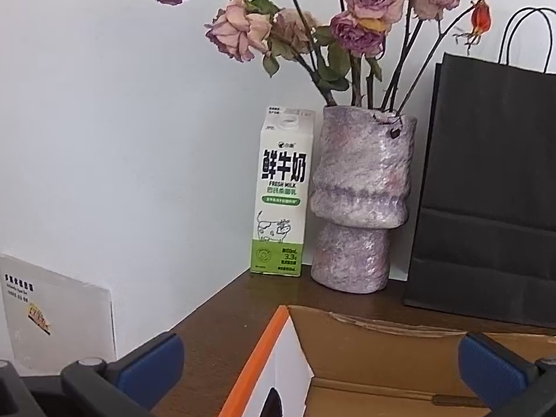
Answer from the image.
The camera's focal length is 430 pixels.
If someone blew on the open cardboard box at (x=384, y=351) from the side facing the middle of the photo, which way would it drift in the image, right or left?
Right

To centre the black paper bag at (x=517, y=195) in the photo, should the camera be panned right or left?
Right

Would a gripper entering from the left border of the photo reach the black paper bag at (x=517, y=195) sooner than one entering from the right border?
No

